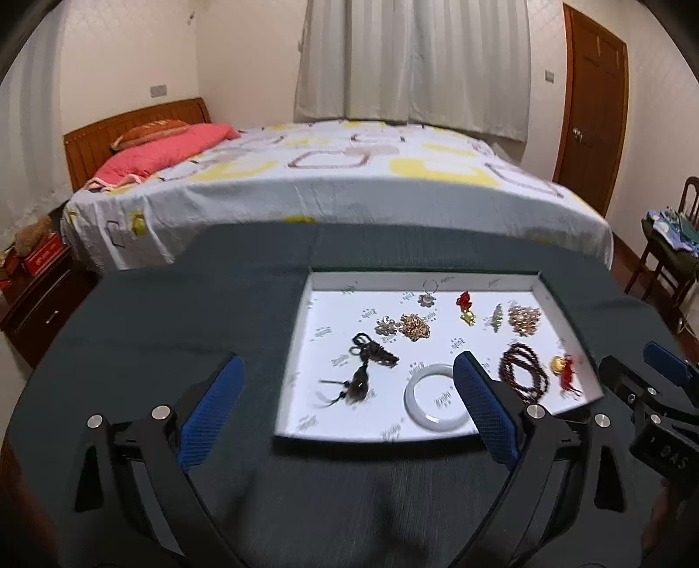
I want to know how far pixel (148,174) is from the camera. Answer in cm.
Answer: 80.5 cm
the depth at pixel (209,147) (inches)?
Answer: 46.4 in
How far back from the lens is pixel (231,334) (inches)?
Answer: 11.5 in
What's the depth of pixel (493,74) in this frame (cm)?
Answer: 120.6 cm
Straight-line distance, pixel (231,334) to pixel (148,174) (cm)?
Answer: 99.0 cm
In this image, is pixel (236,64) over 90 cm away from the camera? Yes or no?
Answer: Yes
